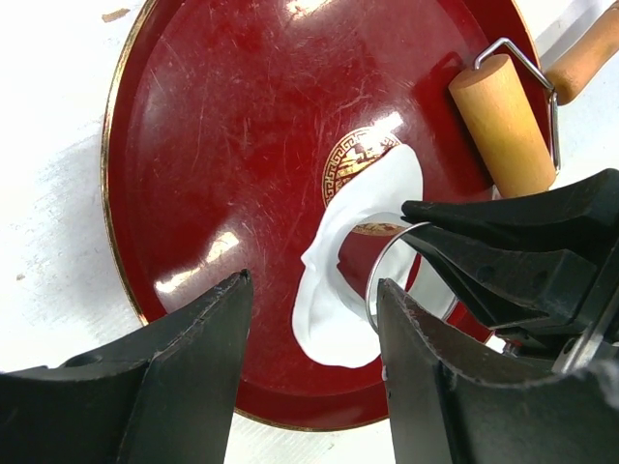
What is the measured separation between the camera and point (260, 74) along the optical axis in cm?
22.7

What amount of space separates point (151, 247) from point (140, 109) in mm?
68

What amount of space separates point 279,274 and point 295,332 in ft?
0.13

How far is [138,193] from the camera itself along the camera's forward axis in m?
0.21

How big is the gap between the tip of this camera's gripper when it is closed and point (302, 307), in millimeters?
115

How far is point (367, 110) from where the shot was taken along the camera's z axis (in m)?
0.26

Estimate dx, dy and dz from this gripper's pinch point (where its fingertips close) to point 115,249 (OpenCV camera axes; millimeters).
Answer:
(-86, -11, 38)

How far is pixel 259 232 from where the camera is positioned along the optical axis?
242 millimetres

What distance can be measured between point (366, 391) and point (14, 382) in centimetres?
27.3

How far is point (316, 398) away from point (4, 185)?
0.21 metres

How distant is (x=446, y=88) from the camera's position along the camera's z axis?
0.29 meters

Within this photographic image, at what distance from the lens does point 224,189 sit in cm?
22.8

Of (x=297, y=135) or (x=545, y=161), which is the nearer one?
(x=297, y=135)

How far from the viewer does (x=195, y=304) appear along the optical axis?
11.3cm

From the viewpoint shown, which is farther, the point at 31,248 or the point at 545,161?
the point at 545,161

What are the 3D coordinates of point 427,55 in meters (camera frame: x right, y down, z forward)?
(0.078, -0.117, 0.276)

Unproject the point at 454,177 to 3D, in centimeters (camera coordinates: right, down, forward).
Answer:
(10.6, -4.0, 30.4)

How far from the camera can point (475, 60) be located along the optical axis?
0.887ft

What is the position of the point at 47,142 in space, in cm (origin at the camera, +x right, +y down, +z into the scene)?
(-11.4, -3.9, 18.7)

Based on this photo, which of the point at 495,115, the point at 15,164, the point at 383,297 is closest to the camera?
the point at 383,297

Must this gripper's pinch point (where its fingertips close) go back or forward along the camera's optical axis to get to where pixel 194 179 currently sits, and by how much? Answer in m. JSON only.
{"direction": "forward", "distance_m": 0.071}

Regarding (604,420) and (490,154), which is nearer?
(604,420)

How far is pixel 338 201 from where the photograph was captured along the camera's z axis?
26.1cm

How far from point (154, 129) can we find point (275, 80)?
0.230 feet

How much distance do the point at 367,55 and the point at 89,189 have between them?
0.569ft

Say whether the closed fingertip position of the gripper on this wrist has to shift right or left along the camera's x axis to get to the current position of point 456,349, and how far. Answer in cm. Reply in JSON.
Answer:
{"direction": "right", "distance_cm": 2.8}

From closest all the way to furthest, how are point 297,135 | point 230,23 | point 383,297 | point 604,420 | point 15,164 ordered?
1. point 604,420
2. point 383,297
3. point 15,164
4. point 230,23
5. point 297,135
